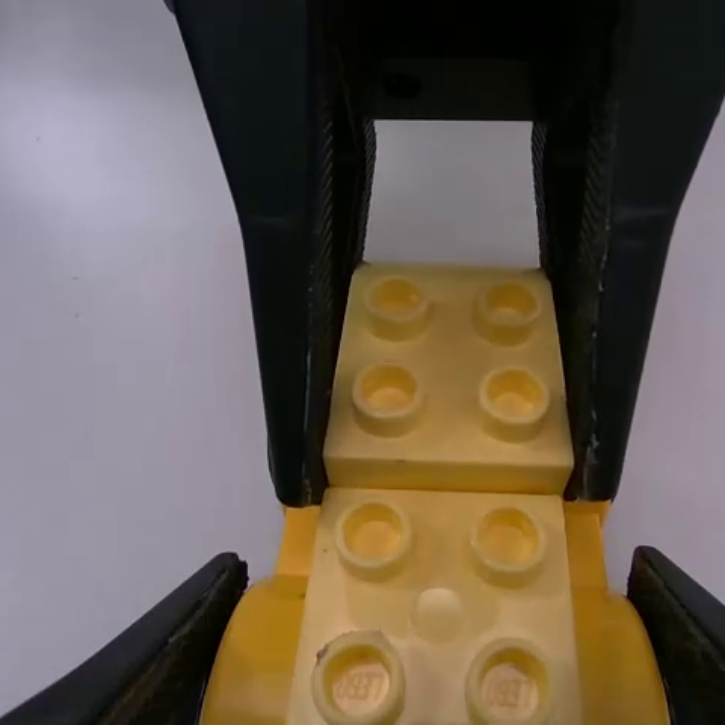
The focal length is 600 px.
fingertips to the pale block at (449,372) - 0.037m
